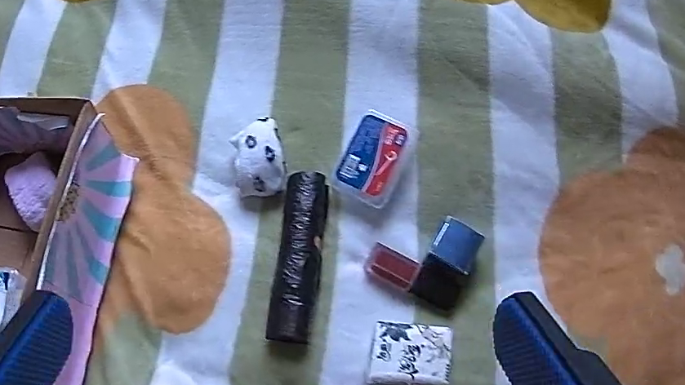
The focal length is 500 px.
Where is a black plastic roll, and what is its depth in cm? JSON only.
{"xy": [298, 267], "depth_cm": 39.5}
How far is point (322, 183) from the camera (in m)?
0.44
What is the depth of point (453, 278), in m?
0.39
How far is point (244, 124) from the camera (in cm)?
48.3
